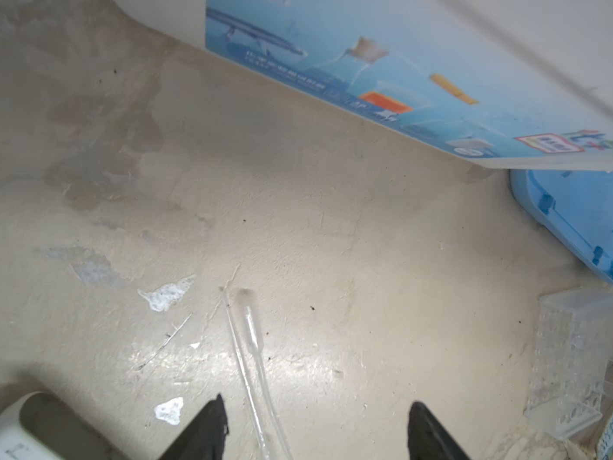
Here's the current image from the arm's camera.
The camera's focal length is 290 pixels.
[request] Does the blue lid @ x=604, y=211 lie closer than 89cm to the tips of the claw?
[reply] yes
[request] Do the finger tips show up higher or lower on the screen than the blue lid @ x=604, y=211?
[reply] lower
